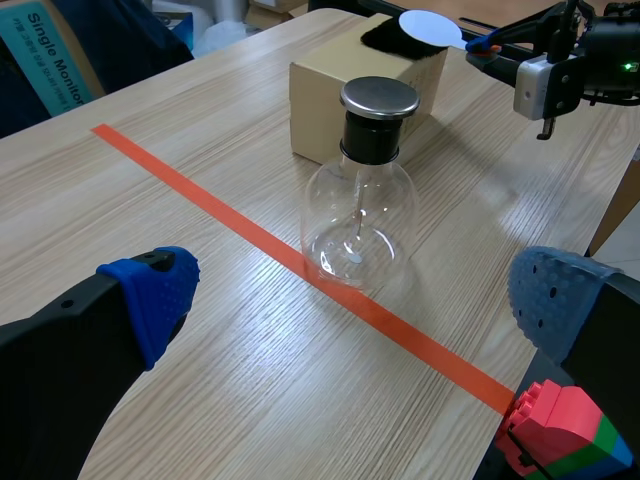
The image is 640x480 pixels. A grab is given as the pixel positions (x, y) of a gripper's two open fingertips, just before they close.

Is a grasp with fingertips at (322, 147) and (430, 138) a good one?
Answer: Yes

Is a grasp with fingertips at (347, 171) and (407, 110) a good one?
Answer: Yes

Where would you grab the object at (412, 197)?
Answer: [[329, 120], [414, 161]]

